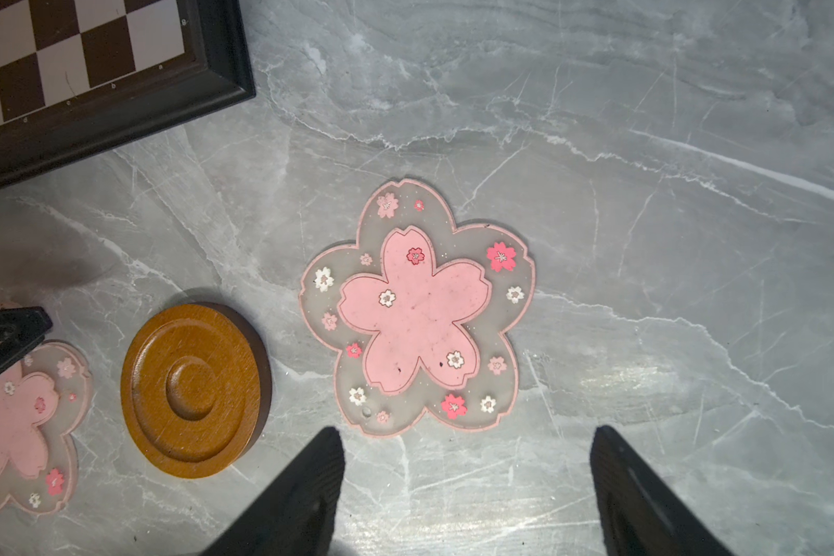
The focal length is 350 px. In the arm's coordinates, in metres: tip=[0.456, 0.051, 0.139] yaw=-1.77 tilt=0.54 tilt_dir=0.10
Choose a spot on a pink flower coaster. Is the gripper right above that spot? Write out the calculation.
Pink flower coaster: at (413, 298)
Where the gripper would land: (497, 341)
Gap right in the image: about -0.054 m
Gap up in the image: about 0.024 m
Image right, in the arm's axes = (cos(yaw), sin(yaw)) = (cos(-1.77), sin(-1.77)) = (-0.198, -0.980)
Image up, in the arm's axes = (-sin(yaw), cos(yaw)) = (0.980, -0.198)
Move = gap right * image right + gap up * image up = -0.054 * (-0.198, -0.980) + 0.024 * (0.980, -0.198) = (0.034, 0.048) m
New position = tip + move = (0.456, 0.051) + (0.034, 0.048) = (0.490, 0.099) m
Distance to move = sqrt(0.034^2 + 0.048^2) = 0.059 m
Lined up (within 0.02 m)? 0.059 >= 0.02, so no
